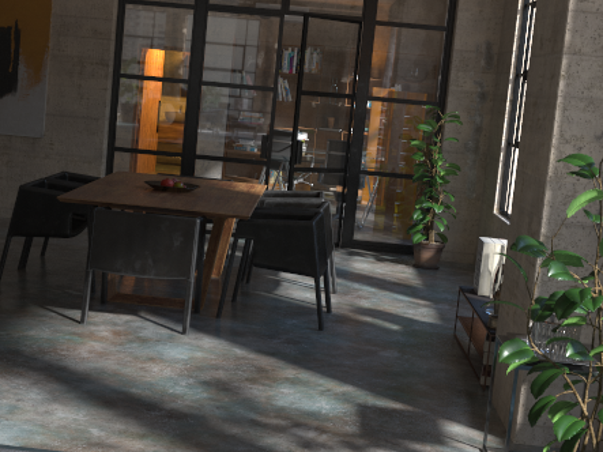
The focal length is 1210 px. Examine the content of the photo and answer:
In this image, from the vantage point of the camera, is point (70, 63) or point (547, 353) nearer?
point (547, 353)

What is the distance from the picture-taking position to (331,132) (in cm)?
1218

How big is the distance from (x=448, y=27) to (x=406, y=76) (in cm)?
64

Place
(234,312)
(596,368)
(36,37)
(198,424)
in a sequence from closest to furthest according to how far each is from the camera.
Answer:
(596,368), (198,424), (234,312), (36,37)

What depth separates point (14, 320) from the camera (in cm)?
756

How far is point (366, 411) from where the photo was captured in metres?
6.28

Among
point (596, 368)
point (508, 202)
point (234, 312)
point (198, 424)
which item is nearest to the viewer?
point (596, 368)

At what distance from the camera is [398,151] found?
40.7ft

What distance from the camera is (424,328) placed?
8.65 metres

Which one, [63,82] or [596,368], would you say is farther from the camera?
[63,82]

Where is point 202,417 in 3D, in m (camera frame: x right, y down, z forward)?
(-0.49, 0.93, 5.86)

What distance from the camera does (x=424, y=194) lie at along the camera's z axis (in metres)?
11.7

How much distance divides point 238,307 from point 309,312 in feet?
1.71

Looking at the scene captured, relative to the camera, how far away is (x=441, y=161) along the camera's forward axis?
11511 millimetres

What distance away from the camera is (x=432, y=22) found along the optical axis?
12232 millimetres

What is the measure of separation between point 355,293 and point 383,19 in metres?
3.57

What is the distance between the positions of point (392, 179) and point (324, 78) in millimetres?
1281

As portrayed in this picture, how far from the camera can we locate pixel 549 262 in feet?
15.8

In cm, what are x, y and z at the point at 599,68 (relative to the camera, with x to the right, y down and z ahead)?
(140, -74, 577)

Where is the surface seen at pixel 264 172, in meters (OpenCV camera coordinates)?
(-0.38, -0.55, 12.43)

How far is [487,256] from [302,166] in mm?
4102

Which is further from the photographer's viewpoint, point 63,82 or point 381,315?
point 63,82

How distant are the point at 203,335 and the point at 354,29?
5361mm
